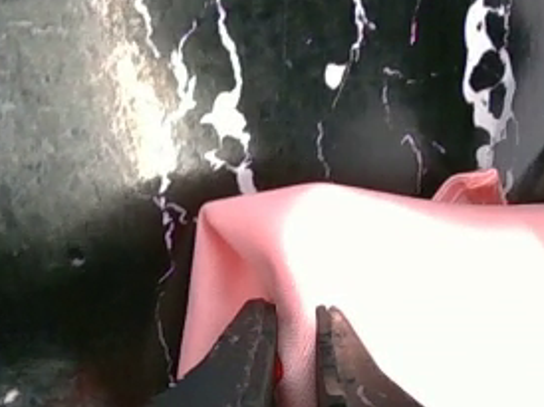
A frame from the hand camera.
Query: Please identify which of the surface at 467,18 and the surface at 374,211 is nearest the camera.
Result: surface at 374,211
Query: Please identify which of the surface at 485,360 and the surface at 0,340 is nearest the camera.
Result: surface at 0,340
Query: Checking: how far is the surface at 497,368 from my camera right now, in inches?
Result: 6.7
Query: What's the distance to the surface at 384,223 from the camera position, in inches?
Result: 6.3
